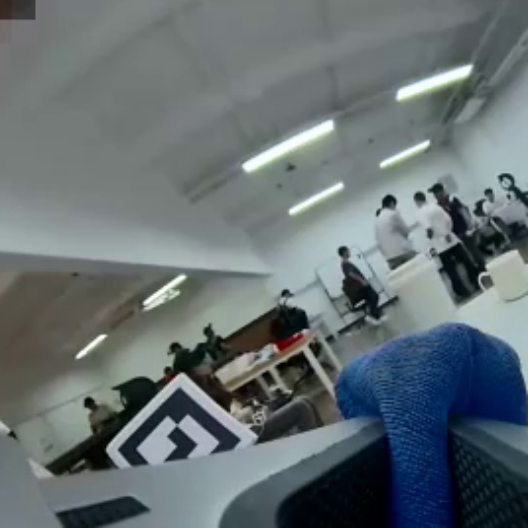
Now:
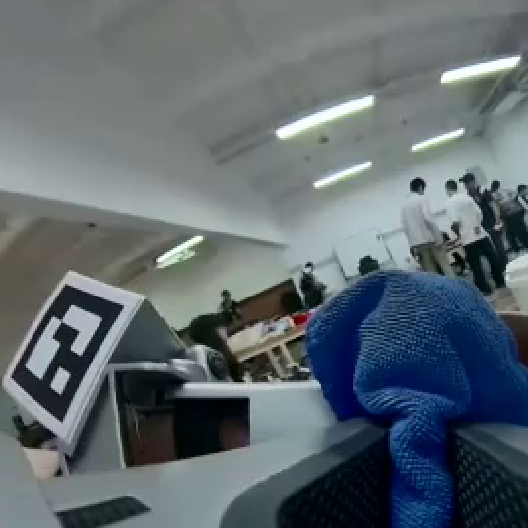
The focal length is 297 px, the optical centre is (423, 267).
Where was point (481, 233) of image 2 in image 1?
[453, 240]
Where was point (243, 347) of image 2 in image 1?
[232, 378]
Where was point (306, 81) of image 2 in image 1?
[268, 114]
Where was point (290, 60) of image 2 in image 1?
[250, 95]
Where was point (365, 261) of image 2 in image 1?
[348, 280]
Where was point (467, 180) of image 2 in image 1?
[436, 190]
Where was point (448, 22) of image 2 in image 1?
[398, 41]
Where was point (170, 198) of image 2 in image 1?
[148, 240]
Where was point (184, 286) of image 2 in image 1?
[171, 326]
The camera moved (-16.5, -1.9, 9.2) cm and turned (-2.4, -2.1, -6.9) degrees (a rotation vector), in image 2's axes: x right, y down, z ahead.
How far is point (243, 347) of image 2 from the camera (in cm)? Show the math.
In image 1: (232, 378)
Lens distortion: too large to triangulate
Depth by eye: about 242.8 cm
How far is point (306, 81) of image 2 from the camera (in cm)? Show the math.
In image 1: (268, 114)
Lens distortion: too large to triangulate
Depth by eye: about 336.6 cm
